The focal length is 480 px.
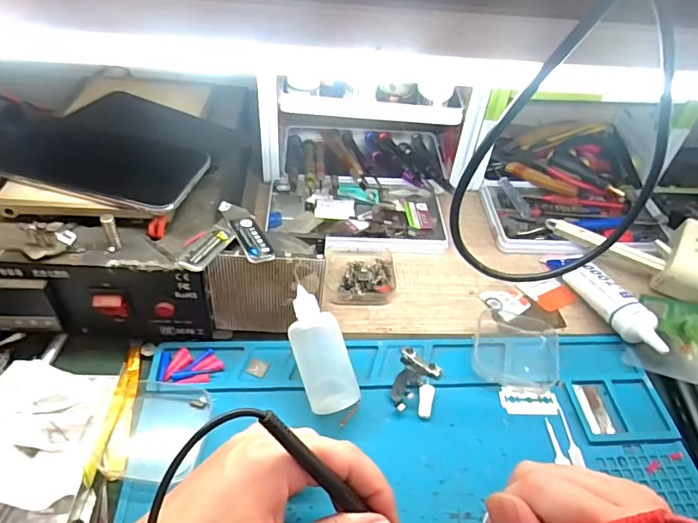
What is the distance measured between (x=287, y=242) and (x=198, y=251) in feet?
0.20

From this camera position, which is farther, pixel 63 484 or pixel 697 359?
pixel 697 359

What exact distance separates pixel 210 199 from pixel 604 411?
1.093 ft

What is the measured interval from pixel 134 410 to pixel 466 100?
15.48 inches

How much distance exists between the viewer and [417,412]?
13.51 inches

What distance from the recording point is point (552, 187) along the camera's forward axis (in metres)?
0.52

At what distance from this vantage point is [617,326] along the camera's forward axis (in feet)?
1.28

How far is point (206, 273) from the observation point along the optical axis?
1.088 feet

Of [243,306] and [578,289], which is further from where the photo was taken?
[578,289]

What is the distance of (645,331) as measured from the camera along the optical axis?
0.38m

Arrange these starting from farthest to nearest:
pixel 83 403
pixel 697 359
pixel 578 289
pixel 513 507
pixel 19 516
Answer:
pixel 578 289
pixel 697 359
pixel 83 403
pixel 19 516
pixel 513 507

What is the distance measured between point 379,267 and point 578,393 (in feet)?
0.61

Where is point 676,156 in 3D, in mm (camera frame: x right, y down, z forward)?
(349, -113, 516)

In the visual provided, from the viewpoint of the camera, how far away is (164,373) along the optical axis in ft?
1.14

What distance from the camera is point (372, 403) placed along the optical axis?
347 millimetres

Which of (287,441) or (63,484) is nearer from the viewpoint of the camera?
(287,441)

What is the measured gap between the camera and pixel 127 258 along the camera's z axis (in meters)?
0.32

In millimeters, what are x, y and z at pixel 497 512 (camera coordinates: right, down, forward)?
(63, 106, 205)

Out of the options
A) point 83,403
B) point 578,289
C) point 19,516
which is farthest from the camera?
point 578,289

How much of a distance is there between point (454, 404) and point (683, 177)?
43.0 centimetres

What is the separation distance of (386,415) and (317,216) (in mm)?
222

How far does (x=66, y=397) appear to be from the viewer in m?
0.33

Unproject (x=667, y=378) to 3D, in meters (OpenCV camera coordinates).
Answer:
(0.245, 0.090, 0.373)
